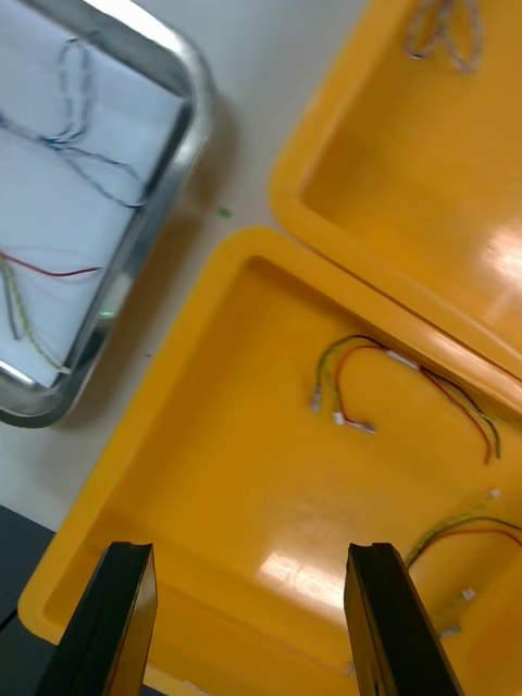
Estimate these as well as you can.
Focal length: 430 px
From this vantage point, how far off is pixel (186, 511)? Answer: roughly 13.1 inches
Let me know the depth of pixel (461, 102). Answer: roughly 10.1 inches
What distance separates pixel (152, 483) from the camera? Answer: roughly 12.9 inches
